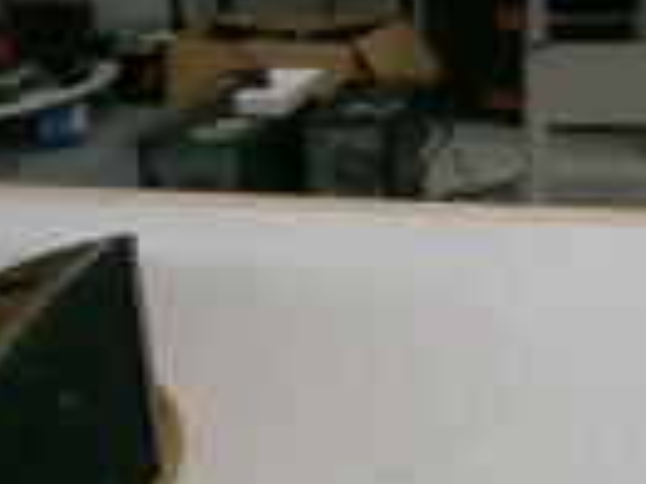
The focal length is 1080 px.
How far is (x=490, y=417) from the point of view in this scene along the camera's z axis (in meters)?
0.310

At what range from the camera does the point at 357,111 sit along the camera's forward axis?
1867 mm

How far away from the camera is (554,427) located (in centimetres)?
30.3

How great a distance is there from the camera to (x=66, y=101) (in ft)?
9.846

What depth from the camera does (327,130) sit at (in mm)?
1828

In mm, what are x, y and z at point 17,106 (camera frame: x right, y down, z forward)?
(-754, -344, 2882)

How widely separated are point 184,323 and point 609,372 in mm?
148

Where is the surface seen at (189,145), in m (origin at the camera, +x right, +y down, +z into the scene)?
(-0.194, -0.147, 1.693)

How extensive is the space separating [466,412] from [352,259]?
4.90 inches

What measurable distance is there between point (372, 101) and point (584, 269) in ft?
5.021

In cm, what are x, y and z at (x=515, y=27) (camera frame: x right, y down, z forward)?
(51.6, -57.2, 281.5)

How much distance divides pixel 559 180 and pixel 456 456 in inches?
90.09

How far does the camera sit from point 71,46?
3.239m

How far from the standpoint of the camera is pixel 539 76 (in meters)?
1.809

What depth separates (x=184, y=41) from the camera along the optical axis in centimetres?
273.6

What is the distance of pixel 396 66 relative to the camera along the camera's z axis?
277.3 centimetres

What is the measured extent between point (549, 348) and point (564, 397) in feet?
0.105
